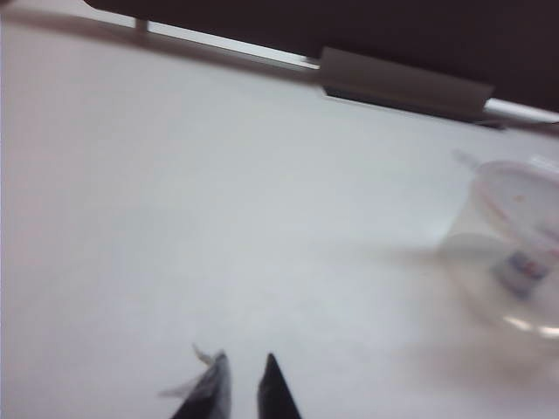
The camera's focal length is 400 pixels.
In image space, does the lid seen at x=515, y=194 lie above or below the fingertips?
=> Above.
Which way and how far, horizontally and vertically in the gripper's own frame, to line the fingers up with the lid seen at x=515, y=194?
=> Right by 21.6 cm, then down by 8.5 cm.
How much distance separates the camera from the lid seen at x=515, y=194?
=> Around 36.6 cm.
